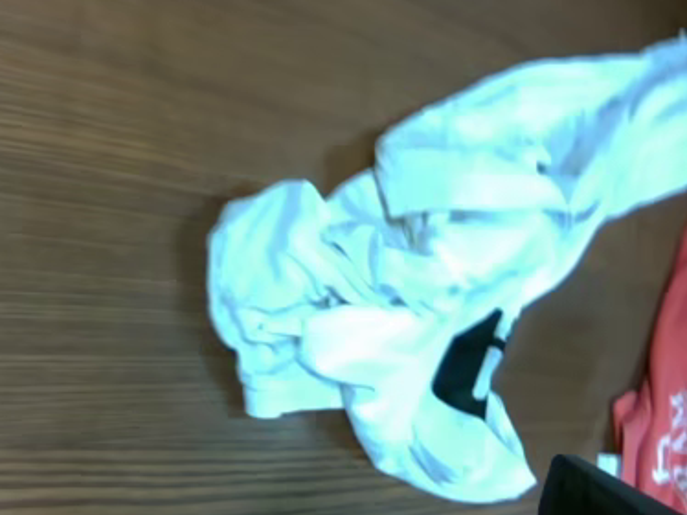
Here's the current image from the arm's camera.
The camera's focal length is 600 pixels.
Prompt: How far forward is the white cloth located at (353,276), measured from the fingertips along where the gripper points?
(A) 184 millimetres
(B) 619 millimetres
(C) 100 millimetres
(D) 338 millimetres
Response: (A) 184 millimetres

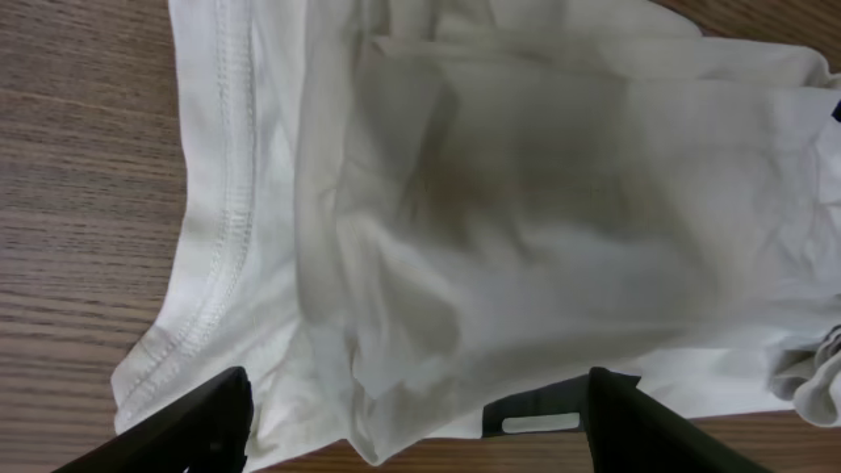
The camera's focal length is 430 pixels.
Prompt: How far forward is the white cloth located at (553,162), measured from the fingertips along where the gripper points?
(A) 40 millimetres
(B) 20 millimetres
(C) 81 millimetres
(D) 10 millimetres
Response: (C) 81 millimetres

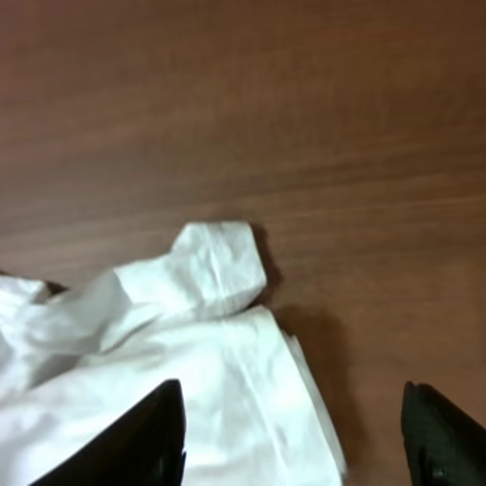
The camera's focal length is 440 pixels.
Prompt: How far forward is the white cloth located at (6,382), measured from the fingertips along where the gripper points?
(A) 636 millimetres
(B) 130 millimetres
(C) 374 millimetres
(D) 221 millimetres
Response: (B) 130 millimetres

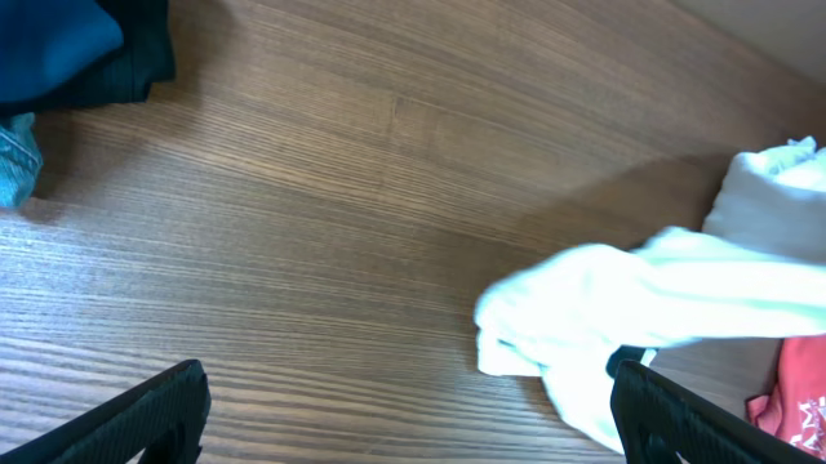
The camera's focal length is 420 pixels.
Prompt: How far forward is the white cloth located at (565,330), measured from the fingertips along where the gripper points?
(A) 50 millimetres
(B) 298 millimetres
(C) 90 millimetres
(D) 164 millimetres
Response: (D) 164 millimetres

